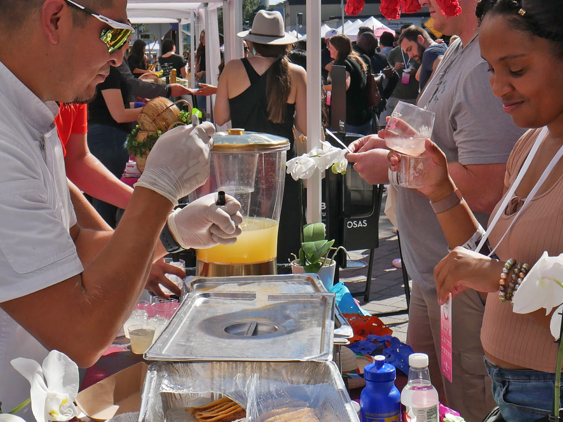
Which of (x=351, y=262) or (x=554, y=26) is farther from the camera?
(x=351, y=262)

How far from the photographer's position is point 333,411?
5.09ft

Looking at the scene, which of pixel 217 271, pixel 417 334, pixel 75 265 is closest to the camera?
pixel 75 265

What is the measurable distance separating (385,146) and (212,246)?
636 mm

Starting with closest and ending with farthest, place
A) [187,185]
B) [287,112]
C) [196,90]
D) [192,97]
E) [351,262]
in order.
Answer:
[187,185], [287,112], [351,262], [196,90], [192,97]

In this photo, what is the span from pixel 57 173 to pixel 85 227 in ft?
1.31

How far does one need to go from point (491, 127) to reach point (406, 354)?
75 cm

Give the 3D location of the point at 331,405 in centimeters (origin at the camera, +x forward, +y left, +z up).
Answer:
(157, -9, -37)

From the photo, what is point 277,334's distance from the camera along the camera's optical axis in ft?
6.13

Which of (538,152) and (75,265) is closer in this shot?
(75,265)

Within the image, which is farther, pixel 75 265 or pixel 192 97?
pixel 192 97

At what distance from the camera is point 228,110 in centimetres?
536

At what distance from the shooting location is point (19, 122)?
1.63 metres

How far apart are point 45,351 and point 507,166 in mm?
1267

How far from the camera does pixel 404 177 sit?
2.17 meters

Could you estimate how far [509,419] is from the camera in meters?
1.69

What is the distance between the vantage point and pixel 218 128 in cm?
467

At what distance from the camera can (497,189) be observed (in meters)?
2.57

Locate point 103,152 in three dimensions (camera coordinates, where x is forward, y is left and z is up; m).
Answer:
(5.93, 1.29, 0.43)

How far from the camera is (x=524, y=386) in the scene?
1672mm

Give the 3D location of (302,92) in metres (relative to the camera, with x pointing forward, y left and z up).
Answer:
(5.51, -0.15, 0.81)

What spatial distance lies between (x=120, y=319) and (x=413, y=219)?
1536 mm

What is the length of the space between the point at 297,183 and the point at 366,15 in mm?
33119
